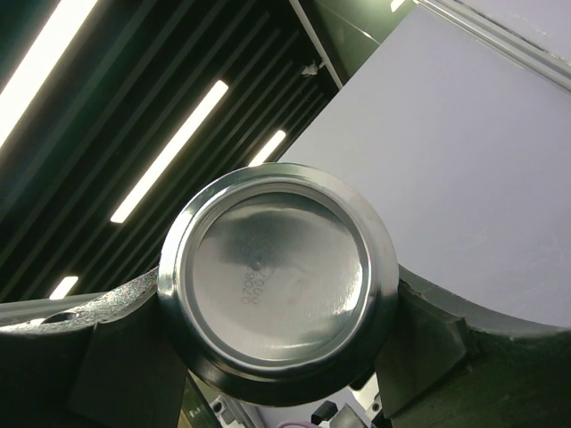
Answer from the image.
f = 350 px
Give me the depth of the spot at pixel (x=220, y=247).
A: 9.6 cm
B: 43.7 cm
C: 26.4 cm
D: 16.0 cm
A
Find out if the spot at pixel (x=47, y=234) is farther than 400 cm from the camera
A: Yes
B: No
B
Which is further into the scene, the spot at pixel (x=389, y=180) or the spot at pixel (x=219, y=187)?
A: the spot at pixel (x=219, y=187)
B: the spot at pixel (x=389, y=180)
B
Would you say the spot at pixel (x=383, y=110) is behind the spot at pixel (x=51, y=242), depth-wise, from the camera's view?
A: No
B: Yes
A
